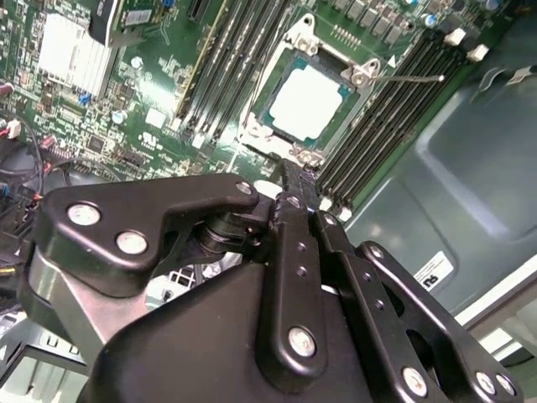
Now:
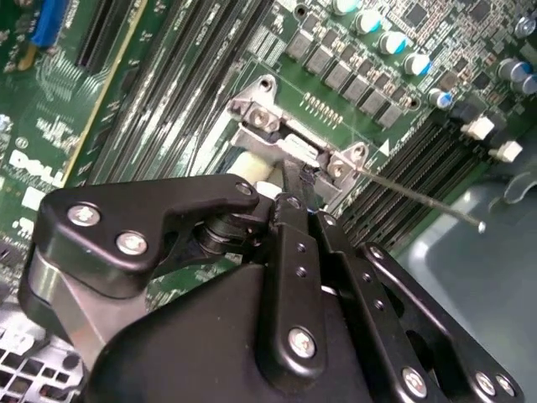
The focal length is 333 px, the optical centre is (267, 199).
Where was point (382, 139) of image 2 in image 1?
[389, 55]
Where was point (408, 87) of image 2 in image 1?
[405, 14]
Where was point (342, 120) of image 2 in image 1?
[360, 43]
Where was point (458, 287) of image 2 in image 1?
[447, 154]
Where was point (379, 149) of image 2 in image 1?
[388, 63]
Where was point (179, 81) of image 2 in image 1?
[251, 24]
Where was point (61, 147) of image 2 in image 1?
[173, 77]
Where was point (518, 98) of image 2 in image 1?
[487, 15]
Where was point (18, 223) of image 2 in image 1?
[141, 136]
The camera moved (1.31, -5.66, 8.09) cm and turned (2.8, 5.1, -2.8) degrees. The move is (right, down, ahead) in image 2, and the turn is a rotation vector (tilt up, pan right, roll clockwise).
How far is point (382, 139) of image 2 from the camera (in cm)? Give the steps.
In image 1: (389, 55)
Lens distortion: small
Without the rotation = (389, 55) rotated by (-2.8, -5.1, 2.8) degrees = (361, 83)
Shift in y = 83 - 139 = -56 px
Pixels from centre = 83 - 199 = -116 px
Depth = (focal length * move down - pixels from centre * move ahead) / shift = (333 * (-5.66) - (-116) * 8.09) / (-56) = (-1884.78 - (-938.44)) / (-56) = -946.34 / (-56) = 16.9 cm
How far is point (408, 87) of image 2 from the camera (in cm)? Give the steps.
In image 1: (405, 14)
Lens distortion: small
Without the rotation = (405, 14) rotated by (-2.8, -5.1, 2.8) degrees = (376, 46)
Shift in y = 46 - 87 = -41 px
Pixels from centre = 46 - 199 = -153 px
Depth = (focal length * move down - pixels from centre * move ahead) / shift = (333 * (-5.66) - (-153) * 8.09) / (-41) = (-1884.78 - (-1237.77)) / (-41) = -647.01 / (-41) = 15.8 cm
